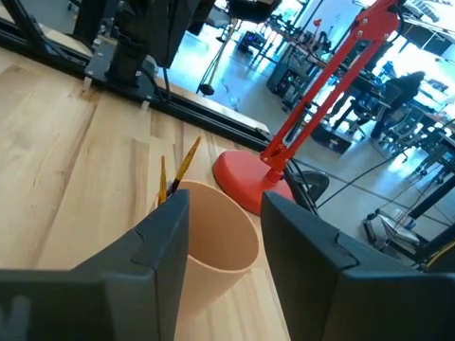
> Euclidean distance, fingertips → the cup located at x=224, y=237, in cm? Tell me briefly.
Looks like 12.9 centimeters.
